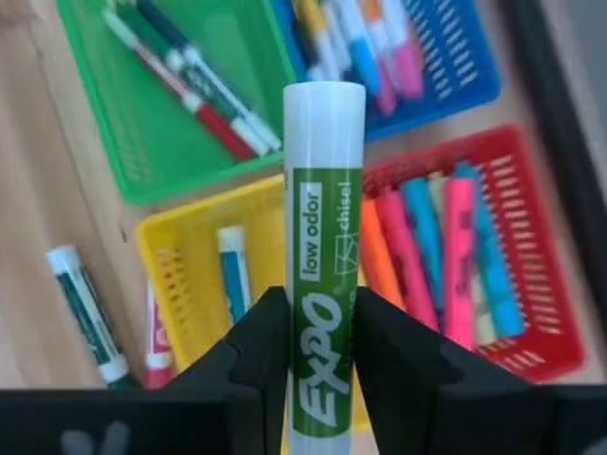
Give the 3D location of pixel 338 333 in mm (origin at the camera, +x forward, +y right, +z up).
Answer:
(91, 7, -23)

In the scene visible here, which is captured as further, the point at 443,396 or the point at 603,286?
the point at 603,286

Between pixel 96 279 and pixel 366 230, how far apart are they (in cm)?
18.3

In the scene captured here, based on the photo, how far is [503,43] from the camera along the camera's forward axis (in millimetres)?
306

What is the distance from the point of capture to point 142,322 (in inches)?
10.62

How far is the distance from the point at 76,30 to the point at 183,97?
0.230 ft

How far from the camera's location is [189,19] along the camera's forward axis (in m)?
0.275

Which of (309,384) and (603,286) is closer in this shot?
(309,384)

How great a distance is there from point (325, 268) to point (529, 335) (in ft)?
0.799

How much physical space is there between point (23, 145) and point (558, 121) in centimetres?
36.6

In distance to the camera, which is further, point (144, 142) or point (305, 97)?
point (144, 142)

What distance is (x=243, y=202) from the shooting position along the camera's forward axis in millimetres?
242

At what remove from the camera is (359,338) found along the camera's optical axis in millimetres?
93

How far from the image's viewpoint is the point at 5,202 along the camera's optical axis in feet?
0.850

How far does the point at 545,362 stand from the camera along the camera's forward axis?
25.9 centimetres

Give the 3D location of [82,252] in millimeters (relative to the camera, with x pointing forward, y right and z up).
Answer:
(265, -148, -17)

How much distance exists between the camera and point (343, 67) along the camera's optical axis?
0.277m
